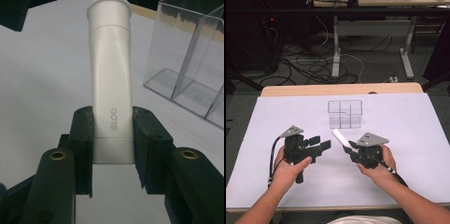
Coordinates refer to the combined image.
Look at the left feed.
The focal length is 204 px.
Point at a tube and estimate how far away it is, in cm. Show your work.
Position in the image: (110, 79)
Opposite edges: (92, 82), (130, 81)
Apparent span = sqrt((130 - 92)**2 + (82 - 81)**2) = 38 px
Physical span ~ 1.6 cm
Distance from the camera = focal length * physical span / apparent span = 204 * 1.6 / 38 = 8.6 cm
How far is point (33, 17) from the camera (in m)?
0.422
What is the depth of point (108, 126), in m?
0.082
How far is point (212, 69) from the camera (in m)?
0.183
